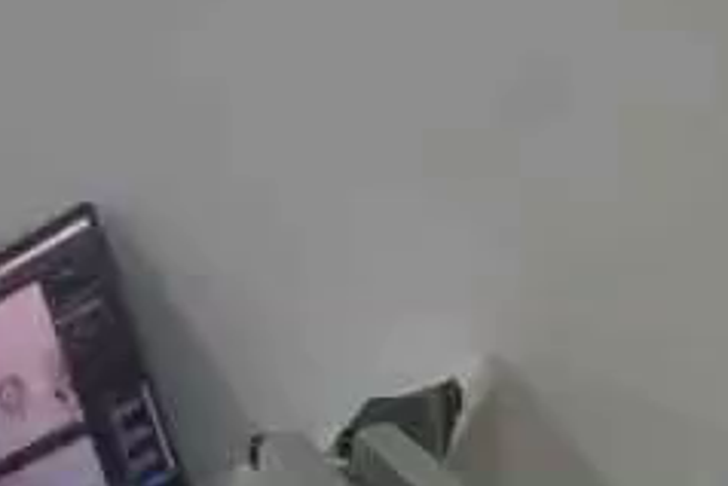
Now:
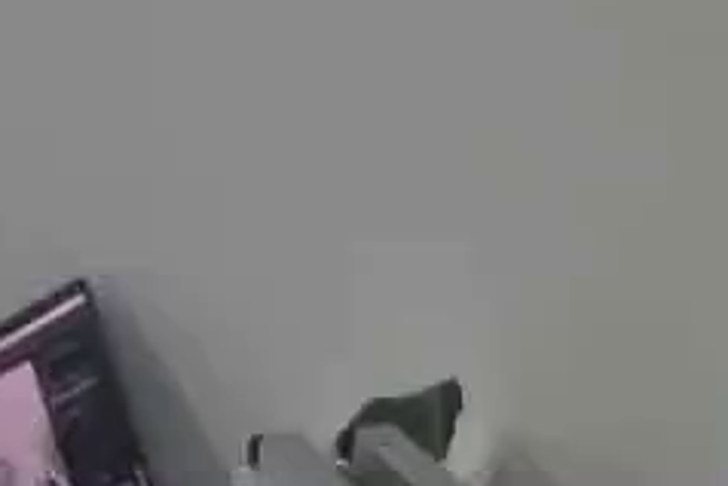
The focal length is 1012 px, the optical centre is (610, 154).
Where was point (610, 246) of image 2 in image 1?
[601, 175]
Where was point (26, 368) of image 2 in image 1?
[33, 289]
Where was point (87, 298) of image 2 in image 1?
[91, 222]
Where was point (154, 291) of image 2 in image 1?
[157, 216]
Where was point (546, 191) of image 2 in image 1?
[538, 120]
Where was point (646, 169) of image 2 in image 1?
[637, 100]
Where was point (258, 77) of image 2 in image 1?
[257, 6]
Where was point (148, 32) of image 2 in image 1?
out of view
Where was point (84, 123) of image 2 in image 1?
[86, 50]
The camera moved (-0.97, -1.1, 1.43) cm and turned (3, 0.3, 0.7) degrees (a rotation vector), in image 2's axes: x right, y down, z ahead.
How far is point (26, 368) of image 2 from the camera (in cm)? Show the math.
Match in image 1: (33, 289)
Lens distortion: small
With the camera's turn undone = (33, 289) rotated by (-3, -0.3, -0.7) degrees = (23, 351)
Disparity in y = 351 - 368 = -17 px
Pixels from centre = 351 - 154 = 197 px
Depth = (focal length · move down - pixels from centre · move ahead) / disparity = (1012 · (-1.1) - 197 · 1.43) / (-17) = (-1113.2 - 281.71) / (-17) = -1394.91 / (-17) = 82.1 cm
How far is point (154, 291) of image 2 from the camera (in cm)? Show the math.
Match in image 1: (157, 216)
Lens distortion: small
With the camera's turn undone = (157, 216) rotated by (-3, -0.3, -0.7) degrees = (150, 275)
Disparity in y = 275 - 291 = -16 px
Pixels from centre = 275 - 154 = 121 px
Depth = (focal length · move down - pixels from centre · move ahead) / disparity = (1012 · (-1.1) - 121 · 1.43) / (-16) = (-1113.2 - 173.03) / (-16) = -1286.23 / (-16) = 80.4 cm
